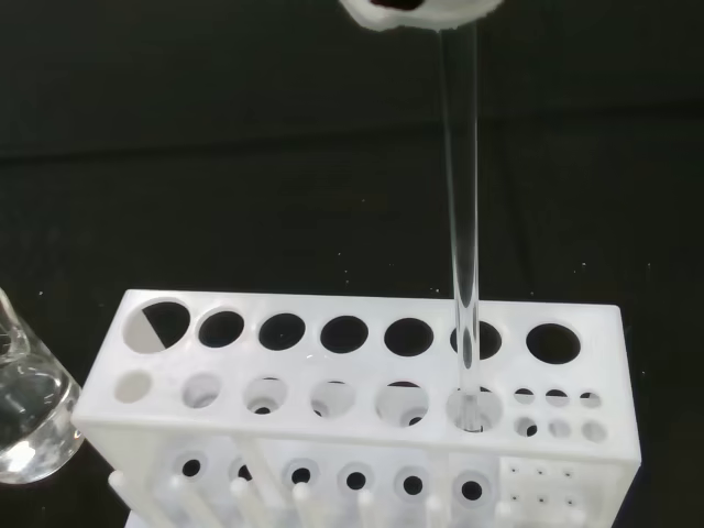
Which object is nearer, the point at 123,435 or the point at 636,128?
the point at 123,435

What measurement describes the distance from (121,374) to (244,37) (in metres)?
0.428

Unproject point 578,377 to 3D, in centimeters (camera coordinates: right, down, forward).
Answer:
(8.8, 4.5, 26.8)

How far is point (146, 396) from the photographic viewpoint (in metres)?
0.286

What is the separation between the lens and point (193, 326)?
307 millimetres

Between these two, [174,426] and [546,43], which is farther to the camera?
[546,43]

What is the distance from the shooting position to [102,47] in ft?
2.134

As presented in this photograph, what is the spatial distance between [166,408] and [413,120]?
1.066ft

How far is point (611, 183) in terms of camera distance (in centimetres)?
45.9

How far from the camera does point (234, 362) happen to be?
292 millimetres

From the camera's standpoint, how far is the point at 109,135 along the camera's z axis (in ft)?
1.827

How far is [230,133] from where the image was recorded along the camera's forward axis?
54.1cm

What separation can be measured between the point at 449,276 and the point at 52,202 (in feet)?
1.001

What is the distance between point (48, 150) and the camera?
1.816 ft

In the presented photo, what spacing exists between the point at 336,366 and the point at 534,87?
347 mm

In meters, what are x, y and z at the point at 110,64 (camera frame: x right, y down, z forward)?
(-0.227, -0.187, 0.629)

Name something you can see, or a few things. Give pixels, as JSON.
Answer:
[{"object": "upright glass rod", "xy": [462, 220]}]

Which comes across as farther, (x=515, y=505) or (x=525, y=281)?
(x=525, y=281)
